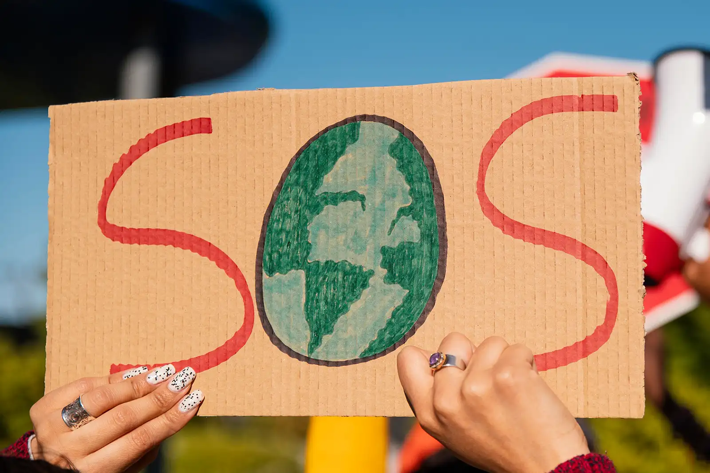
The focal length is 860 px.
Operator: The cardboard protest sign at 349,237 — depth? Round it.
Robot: Around 56 centimetres
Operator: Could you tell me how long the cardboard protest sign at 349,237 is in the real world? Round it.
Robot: Around 38 centimetres
